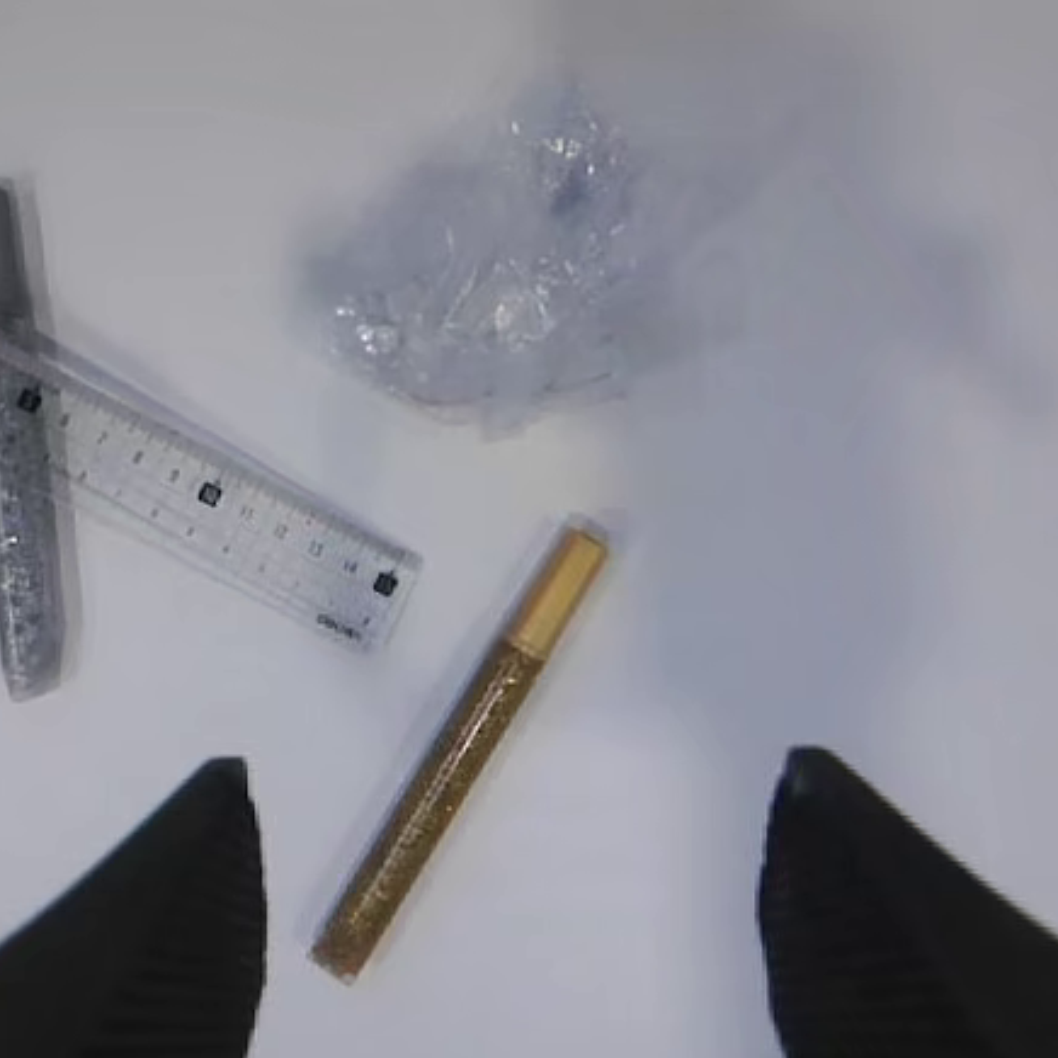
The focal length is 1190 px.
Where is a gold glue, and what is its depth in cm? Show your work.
Location: (457, 755)
Endpoints: (327, 968), (593, 528)
Size in the image = sqrt((593 - 327)^2 + (968 - 528)^2) = 514 px
Actual size ≈ 13.1 cm
Distance from the camera = focal length * actual size / size in the image = 1190 * 13.1 / 514 = 30.3 cm
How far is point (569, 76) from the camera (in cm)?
29.4
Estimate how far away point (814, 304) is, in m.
0.292
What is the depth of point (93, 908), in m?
0.088
